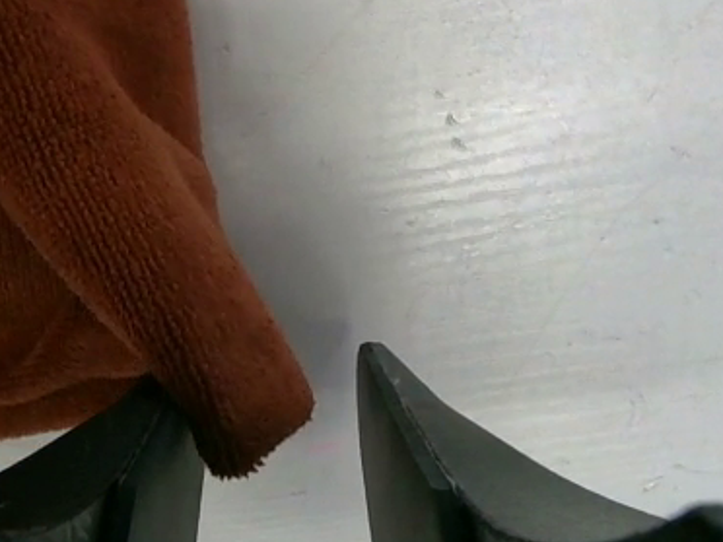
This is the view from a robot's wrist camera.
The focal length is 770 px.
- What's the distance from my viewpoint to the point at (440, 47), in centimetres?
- 15 centimetres.
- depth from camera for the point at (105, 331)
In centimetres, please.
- 16 centimetres.
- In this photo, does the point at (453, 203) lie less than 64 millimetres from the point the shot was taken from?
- No.
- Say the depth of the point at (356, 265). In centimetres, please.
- 16 centimetres.
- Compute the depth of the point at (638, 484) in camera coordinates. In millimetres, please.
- 186 millimetres.
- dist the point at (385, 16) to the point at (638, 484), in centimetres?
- 12 centimetres.
